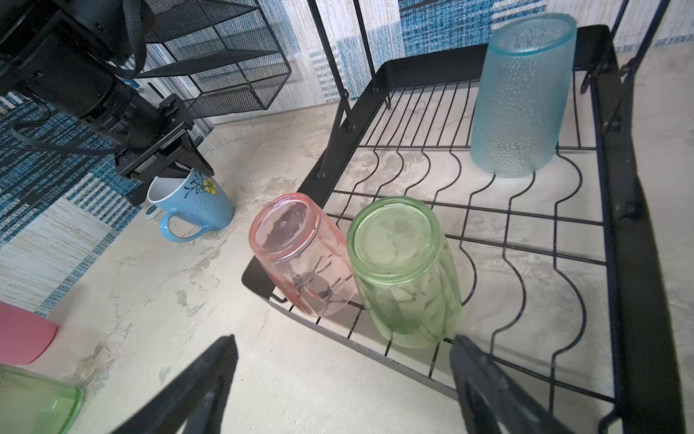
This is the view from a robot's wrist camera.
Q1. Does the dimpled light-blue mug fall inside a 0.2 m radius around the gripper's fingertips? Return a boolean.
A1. False

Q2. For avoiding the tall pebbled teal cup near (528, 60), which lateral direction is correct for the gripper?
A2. left

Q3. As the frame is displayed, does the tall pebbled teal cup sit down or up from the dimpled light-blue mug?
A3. up

